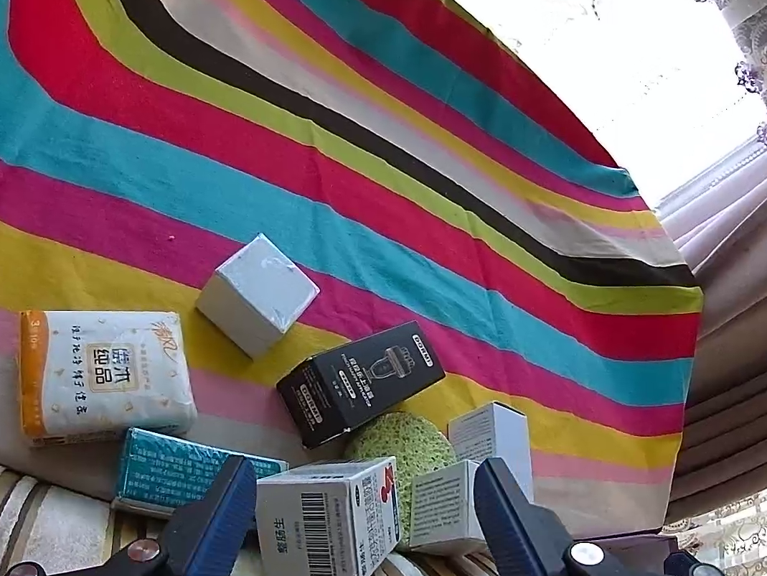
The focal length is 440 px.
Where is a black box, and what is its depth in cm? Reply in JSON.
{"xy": [344, 388], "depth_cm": 20.5}
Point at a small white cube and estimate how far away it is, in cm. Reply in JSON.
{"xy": [256, 294], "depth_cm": 20.5}
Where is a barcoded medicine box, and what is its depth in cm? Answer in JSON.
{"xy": [328, 521], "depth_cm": 14.3}
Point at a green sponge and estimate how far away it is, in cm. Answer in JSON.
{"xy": [420, 449], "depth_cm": 24.9}
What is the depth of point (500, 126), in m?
0.589
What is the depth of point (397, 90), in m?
0.507
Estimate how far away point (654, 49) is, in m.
0.469
